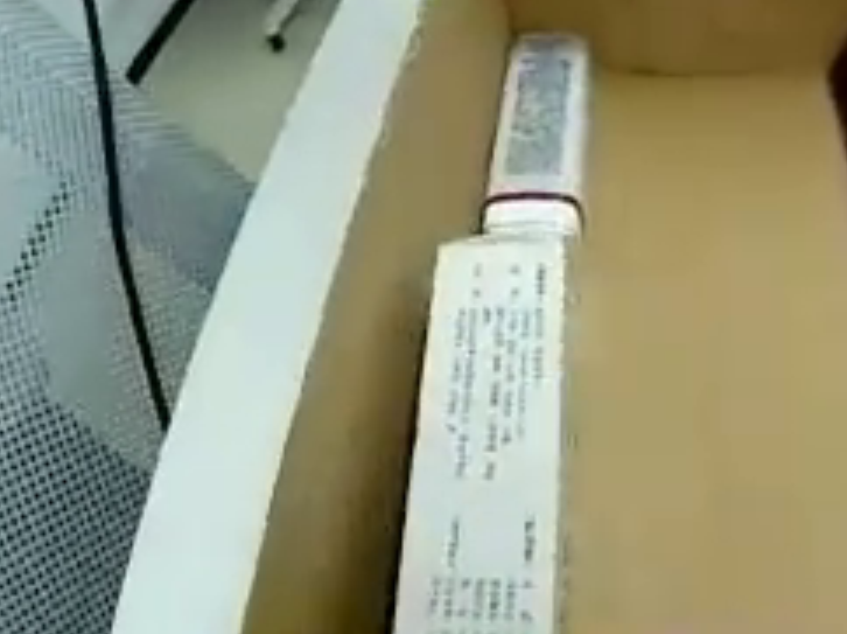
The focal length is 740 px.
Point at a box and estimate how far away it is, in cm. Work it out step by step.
Pixel: (481, 544)
Edge pixels: (405, 530), (559, 542)
Span in the image = √((559 - 405)² + (542 - 530)²) = 154 px
Physical span ≈ 2.6 cm
Distance from the camera = focal length × physical span / span in the image = 740 × 2.6 / 154 = 12.5 cm
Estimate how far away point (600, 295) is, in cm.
21.8
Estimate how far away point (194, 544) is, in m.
0.205
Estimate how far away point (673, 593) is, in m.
0.169
